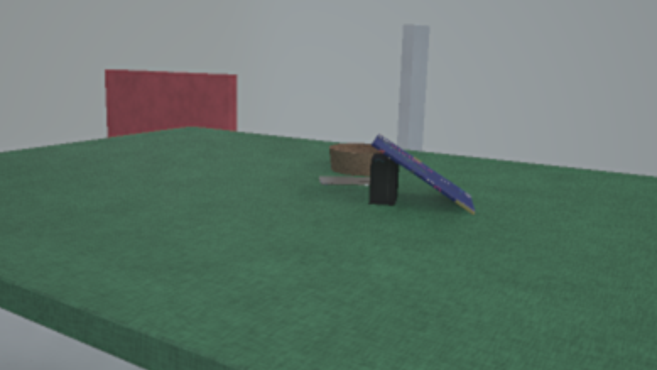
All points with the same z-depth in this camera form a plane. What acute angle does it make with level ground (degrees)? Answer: 78°.
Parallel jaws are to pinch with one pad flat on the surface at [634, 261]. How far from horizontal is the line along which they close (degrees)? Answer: 90°.
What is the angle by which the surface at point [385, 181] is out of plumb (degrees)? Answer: 0°.
